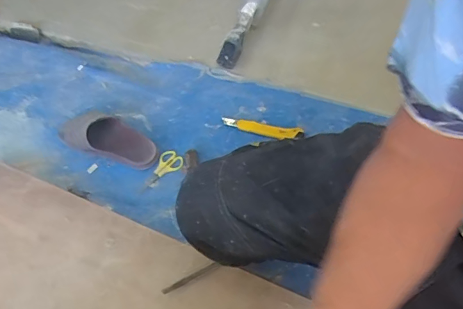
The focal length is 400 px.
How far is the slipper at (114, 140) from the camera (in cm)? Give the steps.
Edge pixels: (61, 125), (157, 156)
Physical span across the view ≈ 22.6 cm
Apparent span = √((157 − 61)² + (156 − 125)²) = 101 px
Distance from the camera = focal length × physical span / apparent span = 400 × 22.6 / 101 = 89.5 cm
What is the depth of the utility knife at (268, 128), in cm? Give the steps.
Edge pixels: (223, 122), (303, 134)
Physical span across the view ≈ 18.3 cm
Apparent span = √((303 − 223)² + (134 − 122)²) = 81 px
Distance from the camera = focal length × physical span / apparent span = 400 × 18.3 / 81 = 90.4 cm
